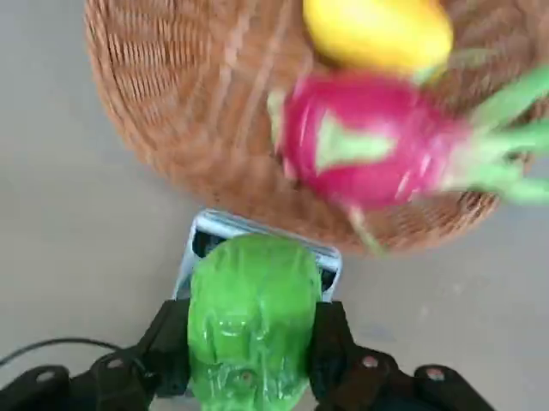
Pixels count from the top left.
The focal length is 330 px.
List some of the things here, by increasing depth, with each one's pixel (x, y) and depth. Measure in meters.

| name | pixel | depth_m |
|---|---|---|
| pink dragon fruit | [362, 142] | 0.187 |
| yellow mango | [399, 37] | 0.232 |
| brown wicker basket | [184, 84] | 0.295 |
| silver rectangular device | [209, 229] | 0.311 |

